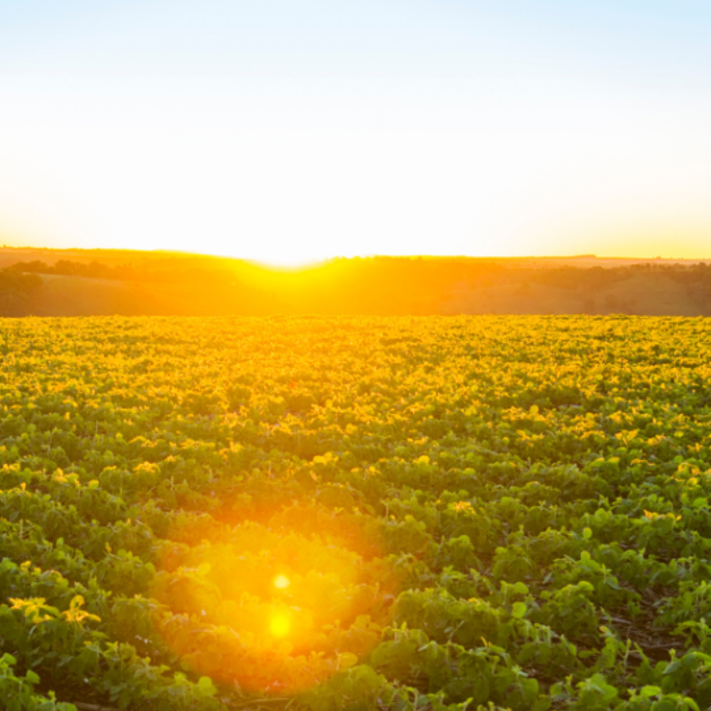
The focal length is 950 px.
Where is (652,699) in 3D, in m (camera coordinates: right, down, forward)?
(2.17, 2.54, 7.03)

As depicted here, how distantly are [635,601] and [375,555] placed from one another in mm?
2984

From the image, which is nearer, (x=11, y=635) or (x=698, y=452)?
(x=11, y=635)

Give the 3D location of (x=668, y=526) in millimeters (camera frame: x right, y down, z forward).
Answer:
(3702, 2049, 11525)

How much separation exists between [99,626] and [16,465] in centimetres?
583

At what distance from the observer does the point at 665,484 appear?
1409 cm

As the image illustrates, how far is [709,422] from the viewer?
18670mm

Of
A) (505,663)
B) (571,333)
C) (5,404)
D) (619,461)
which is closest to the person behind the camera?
(505,663)

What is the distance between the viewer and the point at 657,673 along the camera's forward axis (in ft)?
25.5

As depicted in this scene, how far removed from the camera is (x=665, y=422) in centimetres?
1877

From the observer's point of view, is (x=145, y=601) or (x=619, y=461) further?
(x=619, y=461)

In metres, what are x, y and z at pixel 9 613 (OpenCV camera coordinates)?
(-2.99, 2.23, 7.97)

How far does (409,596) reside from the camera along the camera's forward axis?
9.00 meters

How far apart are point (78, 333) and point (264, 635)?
111ft

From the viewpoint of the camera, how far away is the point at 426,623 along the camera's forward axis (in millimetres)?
8749

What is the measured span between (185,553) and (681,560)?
547 centimetres

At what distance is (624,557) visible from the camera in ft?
34.6

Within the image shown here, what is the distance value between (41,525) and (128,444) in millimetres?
4225

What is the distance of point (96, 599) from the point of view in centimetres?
853

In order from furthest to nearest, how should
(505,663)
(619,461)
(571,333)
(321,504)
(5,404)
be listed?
(571,333), (5,404), (619,461), (321,504), (505,663)

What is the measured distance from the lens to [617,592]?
9.97 metres

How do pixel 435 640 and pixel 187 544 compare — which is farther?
pixel 187 544

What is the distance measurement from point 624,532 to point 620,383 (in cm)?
1358
